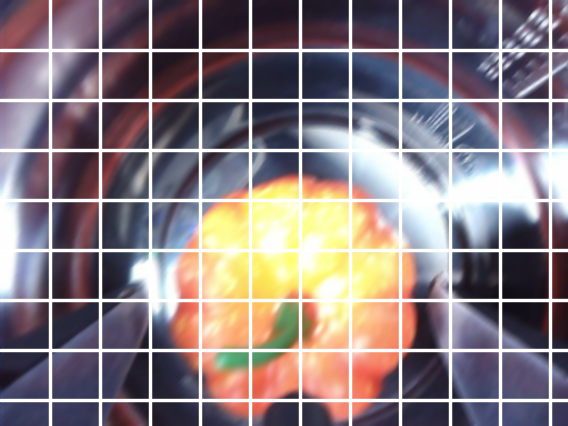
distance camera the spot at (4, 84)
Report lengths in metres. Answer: 0.096
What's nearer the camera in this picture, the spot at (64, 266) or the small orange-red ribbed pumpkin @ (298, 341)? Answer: small orange-red ribbed pumpkin @ (298, 341)
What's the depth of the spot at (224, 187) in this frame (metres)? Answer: 0.165
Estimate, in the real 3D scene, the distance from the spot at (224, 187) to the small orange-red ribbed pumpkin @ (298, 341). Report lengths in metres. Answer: 0.081
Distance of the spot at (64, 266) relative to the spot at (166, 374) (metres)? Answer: 0.049
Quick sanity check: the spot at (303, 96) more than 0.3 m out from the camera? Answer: No
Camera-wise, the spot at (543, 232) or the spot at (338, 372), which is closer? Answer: spot at (338, 372)
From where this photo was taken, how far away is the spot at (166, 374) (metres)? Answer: 0.134
